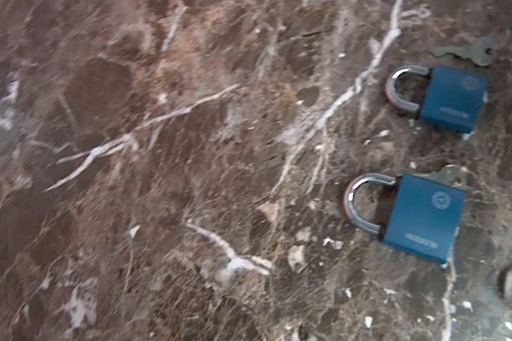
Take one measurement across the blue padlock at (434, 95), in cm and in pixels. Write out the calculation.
Real size ≈ 3.7 cm
Edges: (428, 121), (443, 66)
Size in the image = √((443 - 428)² + (121 - 66)²) = 57 px
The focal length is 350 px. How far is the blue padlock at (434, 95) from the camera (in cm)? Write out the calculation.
Depth = focal length × real size / size in the image = 350 × 3.7 / 57 = 22.7 cm
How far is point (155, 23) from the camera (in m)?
0.300
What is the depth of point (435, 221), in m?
0.212
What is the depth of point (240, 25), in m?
0.285
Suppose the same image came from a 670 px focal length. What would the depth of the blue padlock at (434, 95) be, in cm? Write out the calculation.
Depth = focal length × real size / size in the image = 670 × 3.7 / 57 = 43.5 cm
